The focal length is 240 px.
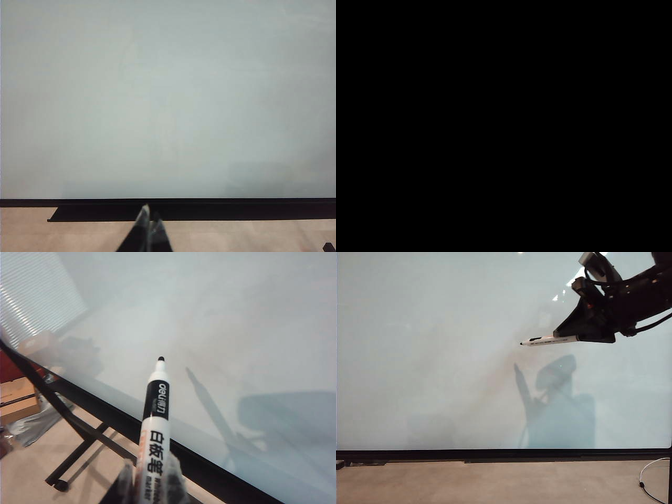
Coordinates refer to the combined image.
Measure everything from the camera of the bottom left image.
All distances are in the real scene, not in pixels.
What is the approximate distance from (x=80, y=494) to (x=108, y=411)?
3.231ft

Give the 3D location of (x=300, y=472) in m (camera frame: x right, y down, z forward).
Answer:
(0.116, 0.086, 0.215)

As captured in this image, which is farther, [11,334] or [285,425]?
[11,334]

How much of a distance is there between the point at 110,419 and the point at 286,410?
357 mm

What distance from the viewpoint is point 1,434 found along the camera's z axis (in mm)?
1742

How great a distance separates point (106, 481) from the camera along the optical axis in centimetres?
125.9

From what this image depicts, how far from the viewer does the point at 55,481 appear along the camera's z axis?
3.947ft

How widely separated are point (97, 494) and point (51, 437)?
0.631m

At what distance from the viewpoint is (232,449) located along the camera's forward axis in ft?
0.889

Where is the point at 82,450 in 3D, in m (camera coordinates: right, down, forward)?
(-0.518, 0.428, 1.397)

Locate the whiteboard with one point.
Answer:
(236, 331)

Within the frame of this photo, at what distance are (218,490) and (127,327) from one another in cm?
23.6

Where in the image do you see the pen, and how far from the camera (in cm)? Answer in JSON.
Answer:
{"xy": [155, 426], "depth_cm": 11.2}

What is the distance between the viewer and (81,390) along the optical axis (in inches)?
22.14

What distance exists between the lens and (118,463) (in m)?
1.328

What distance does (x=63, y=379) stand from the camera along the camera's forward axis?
62.0 centimetres

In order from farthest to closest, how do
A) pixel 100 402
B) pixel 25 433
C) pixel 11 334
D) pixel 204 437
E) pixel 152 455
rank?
pixel 25 433 → pixel 11 334 → pixel 100 402 → pixel 204 437 → pixel 152 455

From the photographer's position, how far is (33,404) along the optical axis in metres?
1.758

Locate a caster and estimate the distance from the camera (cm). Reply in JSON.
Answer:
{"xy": [60, 483], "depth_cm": 122.6}

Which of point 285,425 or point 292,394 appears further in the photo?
point 285,425
